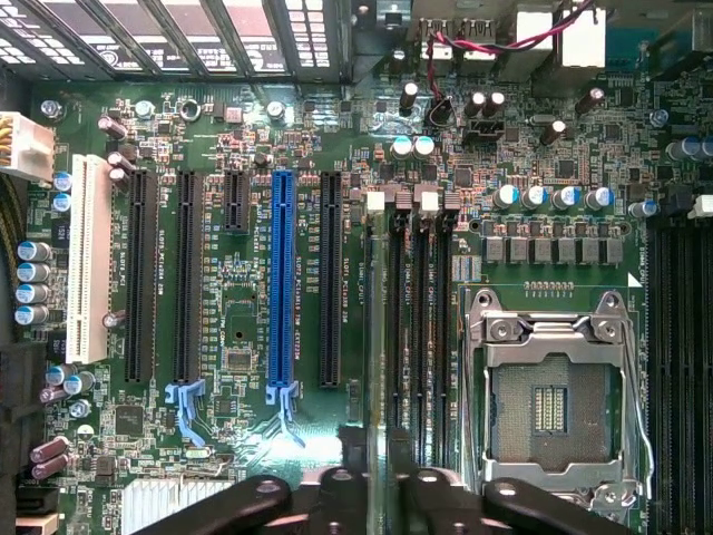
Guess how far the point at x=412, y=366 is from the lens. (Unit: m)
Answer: 0.189
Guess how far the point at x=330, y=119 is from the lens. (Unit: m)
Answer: 0.195
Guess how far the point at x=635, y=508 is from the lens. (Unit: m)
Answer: 0.188
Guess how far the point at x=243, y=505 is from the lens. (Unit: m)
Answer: 0.081
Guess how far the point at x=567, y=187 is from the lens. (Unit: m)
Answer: 0.186
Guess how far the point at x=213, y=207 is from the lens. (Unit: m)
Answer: 0.193
